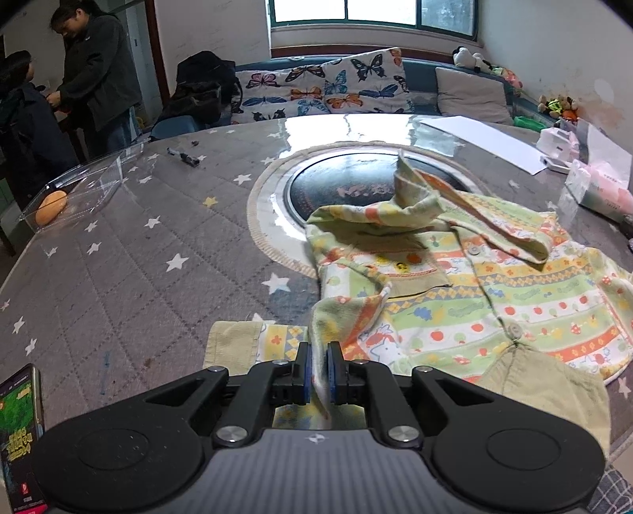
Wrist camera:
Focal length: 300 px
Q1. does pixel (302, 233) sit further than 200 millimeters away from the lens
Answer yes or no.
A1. Yes.

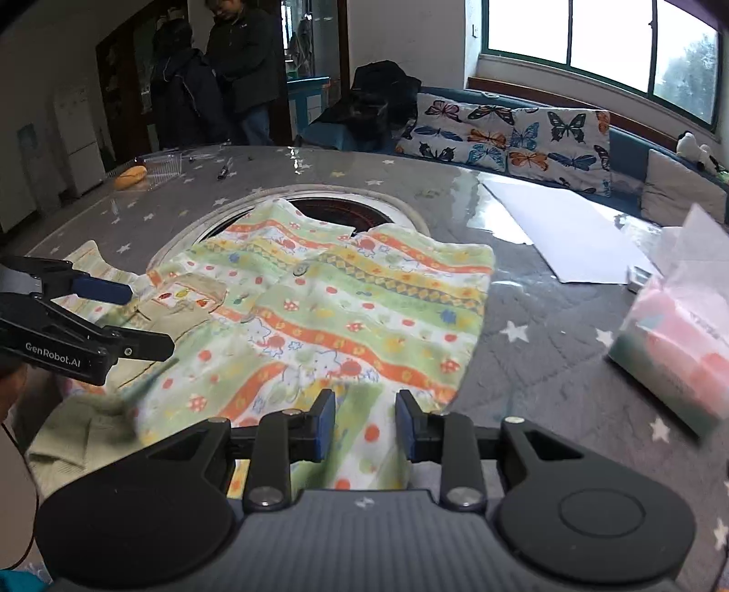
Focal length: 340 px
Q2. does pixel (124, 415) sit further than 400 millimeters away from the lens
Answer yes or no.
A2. No.

